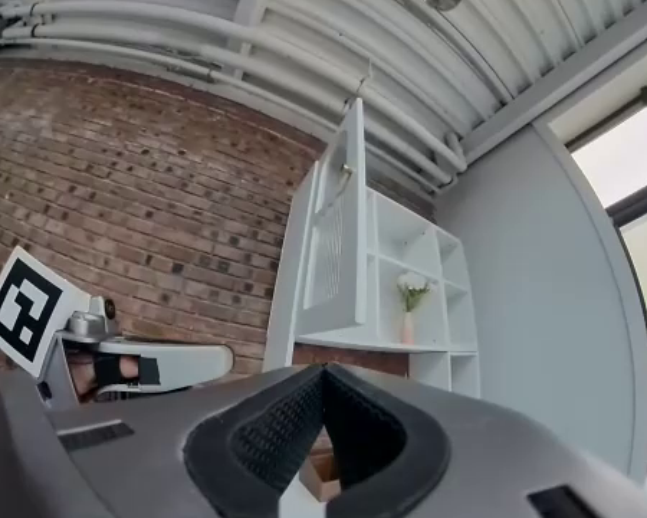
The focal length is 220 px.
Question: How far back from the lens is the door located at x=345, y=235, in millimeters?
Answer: 402

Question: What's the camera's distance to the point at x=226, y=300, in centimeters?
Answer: 78

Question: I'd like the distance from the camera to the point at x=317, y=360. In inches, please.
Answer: 34

